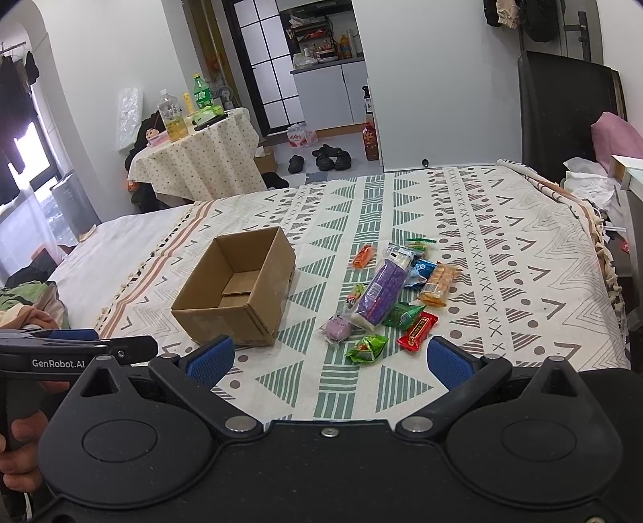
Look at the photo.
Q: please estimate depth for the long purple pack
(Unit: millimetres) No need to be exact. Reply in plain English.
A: Roughly 432 mm from the viewpoint.
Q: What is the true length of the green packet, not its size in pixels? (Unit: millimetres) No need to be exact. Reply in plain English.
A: Around 54 mm, longest side.
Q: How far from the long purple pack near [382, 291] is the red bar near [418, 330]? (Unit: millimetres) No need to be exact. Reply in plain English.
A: roughly 78 mm
